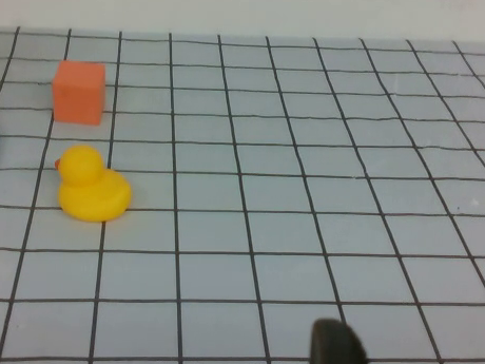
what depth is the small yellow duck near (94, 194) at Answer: 38.2 cm.
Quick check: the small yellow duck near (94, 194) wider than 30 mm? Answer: Yep.
